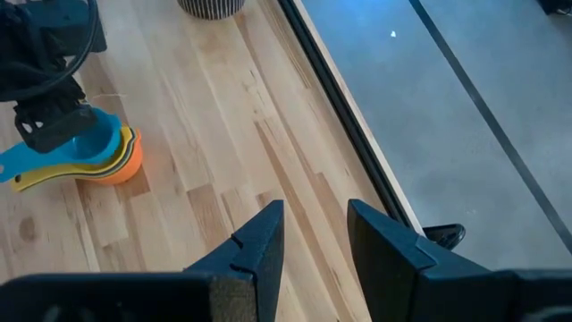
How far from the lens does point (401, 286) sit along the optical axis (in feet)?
0.214

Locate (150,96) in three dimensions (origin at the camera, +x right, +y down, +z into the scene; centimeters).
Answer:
(-22.4, -10.5, 45.8)

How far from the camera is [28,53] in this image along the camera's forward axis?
24.4cm

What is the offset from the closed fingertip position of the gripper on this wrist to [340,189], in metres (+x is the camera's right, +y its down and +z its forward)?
(0.069, 0.024, 0.357)

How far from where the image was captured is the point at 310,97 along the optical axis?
19.97 inches

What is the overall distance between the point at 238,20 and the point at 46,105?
37.2 centimetres

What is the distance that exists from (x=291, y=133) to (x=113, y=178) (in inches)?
10.41

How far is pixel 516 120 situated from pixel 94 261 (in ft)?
6.826

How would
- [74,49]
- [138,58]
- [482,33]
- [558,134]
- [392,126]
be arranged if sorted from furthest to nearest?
1. [482,33]
2. [558,134]
3. [392,126]
4. [138,58]
5. [74,49]

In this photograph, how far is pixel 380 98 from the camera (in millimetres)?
1560

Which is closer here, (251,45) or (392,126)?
(251,45)

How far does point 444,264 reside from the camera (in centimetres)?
6.0

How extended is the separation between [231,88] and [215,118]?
0.199 feet

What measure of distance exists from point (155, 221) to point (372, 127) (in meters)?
1.275

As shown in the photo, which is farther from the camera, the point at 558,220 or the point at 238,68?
the point at 558,220

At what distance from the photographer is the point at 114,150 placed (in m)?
0.359

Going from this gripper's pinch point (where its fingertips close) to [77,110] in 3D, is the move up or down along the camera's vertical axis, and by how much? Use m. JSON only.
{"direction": "up", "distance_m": 0.064}

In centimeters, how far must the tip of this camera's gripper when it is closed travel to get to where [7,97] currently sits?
29.3

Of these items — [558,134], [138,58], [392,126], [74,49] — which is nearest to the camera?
[74,49]

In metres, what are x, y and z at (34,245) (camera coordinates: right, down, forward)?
(-0.332, 0.107, 0.371)

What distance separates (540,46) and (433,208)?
4.767 ft

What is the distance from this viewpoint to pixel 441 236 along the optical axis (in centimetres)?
44.9

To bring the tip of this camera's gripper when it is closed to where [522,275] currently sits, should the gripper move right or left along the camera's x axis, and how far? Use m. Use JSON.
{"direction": "right", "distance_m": 0.018}

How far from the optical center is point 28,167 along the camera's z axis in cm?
32.5

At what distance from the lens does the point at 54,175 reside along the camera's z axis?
33.9cm

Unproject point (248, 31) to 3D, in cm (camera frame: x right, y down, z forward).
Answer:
(-7.8, -23.8, 52.7)
